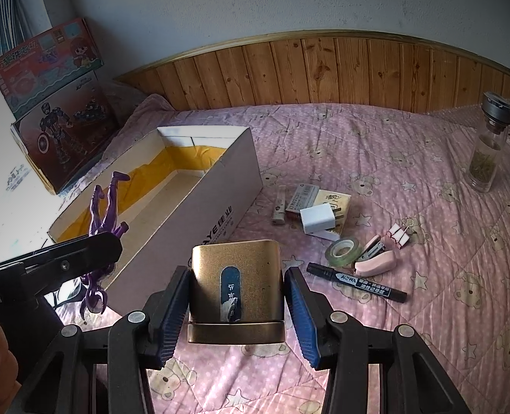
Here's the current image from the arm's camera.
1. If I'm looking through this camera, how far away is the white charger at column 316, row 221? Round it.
30cm.
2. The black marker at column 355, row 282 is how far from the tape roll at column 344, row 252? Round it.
5cm.
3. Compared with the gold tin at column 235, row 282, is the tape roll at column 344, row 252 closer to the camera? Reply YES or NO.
NO.
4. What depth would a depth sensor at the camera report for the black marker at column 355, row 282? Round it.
25cm.
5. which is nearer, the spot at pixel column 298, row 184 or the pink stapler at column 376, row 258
The pink stapler at column 376, row 258.
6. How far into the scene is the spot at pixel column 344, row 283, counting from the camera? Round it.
26cm.
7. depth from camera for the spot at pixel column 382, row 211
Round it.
33cm.
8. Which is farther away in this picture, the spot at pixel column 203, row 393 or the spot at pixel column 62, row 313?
The spot at pixel column 62, row 313.
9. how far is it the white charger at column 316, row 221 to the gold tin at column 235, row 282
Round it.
21cm.
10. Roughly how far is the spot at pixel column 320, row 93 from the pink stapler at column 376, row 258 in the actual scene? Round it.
55cm.
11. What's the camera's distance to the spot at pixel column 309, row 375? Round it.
20cm.
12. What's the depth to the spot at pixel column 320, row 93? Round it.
63cm.
